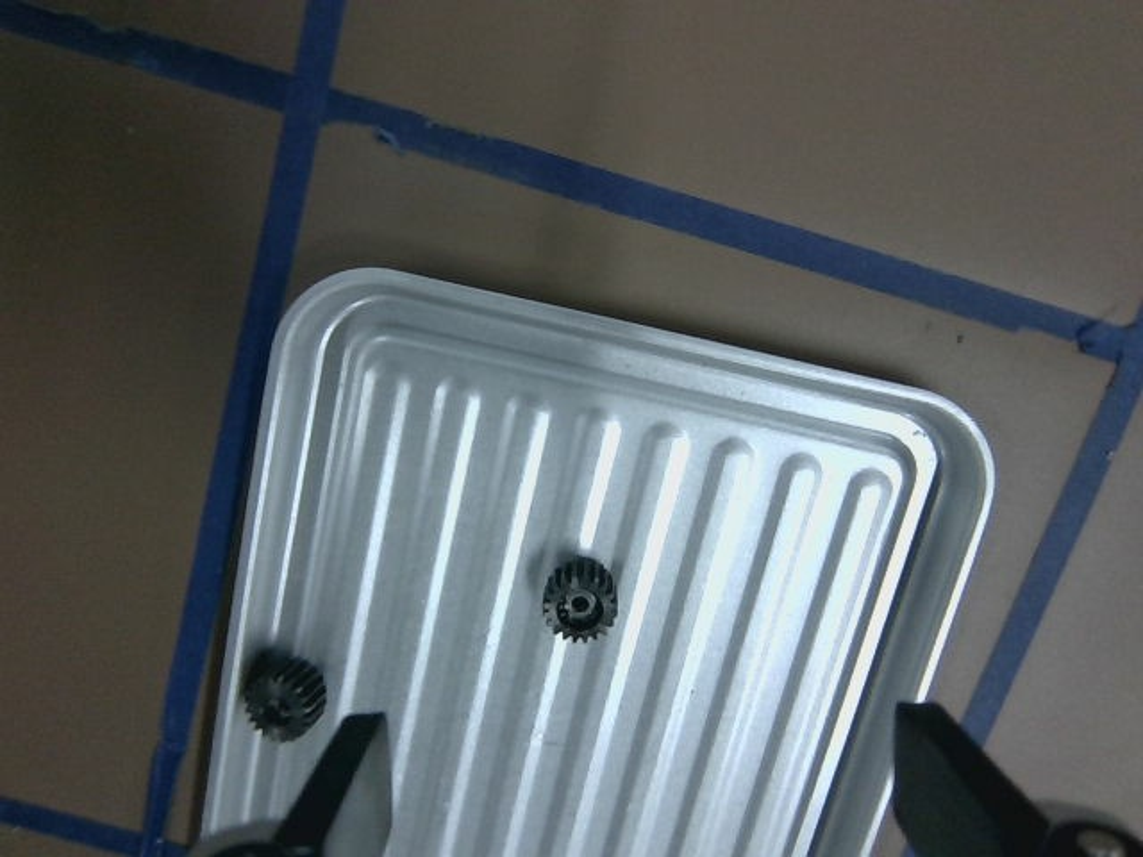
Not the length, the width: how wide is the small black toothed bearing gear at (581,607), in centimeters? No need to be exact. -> approximately 2 cm
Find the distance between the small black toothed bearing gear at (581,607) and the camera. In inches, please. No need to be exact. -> approximately 9 in
